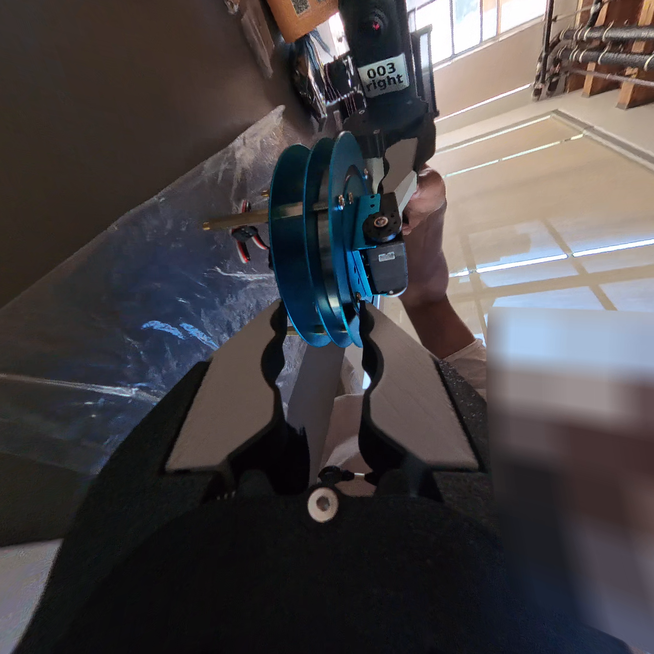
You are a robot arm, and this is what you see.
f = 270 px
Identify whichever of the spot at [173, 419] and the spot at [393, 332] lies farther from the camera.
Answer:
The spot at [393, 332]
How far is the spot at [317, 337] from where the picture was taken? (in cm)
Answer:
15.0 centimetres
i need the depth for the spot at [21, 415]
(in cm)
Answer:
9.2 centimetres
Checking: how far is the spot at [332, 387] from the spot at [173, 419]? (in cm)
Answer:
26.9 centimetres
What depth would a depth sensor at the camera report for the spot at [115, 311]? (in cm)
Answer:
12.2 centimetres
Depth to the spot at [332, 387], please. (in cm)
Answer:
33.3 centimetres
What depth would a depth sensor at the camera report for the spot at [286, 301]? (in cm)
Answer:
12.8 centimetres
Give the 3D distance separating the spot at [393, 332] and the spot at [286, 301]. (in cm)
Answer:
5.2 centimetres
